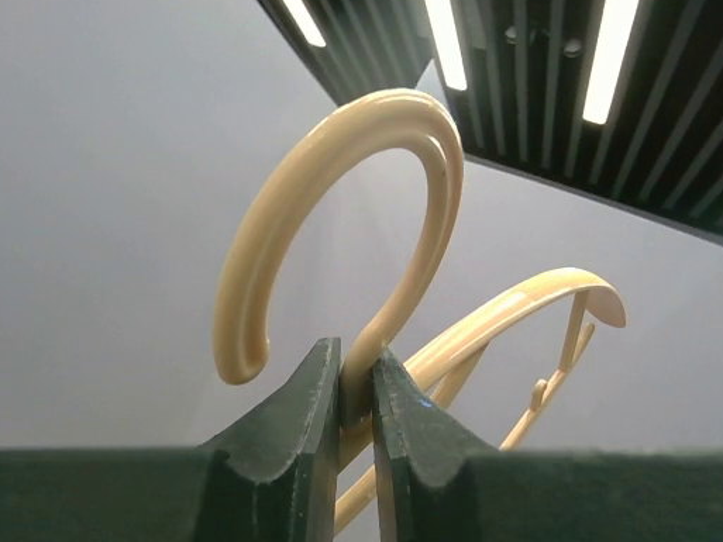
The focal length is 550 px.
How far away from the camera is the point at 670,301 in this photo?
27.33 inches

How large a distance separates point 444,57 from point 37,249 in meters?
2.544

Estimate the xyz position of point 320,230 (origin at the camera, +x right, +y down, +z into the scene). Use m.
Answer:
(-0.065, -0.064, 0.880)

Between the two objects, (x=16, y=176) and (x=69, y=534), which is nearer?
(x=69, y=534)

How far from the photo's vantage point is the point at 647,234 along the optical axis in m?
0.721

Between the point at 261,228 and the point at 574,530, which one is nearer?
the point at 574,530

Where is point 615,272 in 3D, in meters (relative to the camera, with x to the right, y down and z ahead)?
(0.333, 0.002, 0.723)

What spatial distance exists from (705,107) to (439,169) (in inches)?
105.67

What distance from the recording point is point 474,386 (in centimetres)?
74.8

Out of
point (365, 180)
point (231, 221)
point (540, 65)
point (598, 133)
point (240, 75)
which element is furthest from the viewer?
point (598, 133)

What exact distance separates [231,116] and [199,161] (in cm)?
7.4

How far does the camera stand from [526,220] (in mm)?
776

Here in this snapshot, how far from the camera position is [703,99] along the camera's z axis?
222.2 centimetres

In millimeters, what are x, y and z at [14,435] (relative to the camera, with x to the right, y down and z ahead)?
(-383, 182, 598)

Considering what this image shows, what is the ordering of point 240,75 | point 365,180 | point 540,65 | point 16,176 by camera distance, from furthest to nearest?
point 540,65
point 365,180
point 240,75
point 16,176

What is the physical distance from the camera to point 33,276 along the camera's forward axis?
547 mm

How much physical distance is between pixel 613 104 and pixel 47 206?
257.9 cm

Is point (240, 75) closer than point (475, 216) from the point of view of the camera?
Yes

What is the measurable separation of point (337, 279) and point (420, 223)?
15.3cm

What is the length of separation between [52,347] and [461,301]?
20.24 inches

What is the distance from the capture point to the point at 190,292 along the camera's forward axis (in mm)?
763

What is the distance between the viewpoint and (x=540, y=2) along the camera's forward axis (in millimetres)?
2166

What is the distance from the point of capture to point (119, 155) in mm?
585
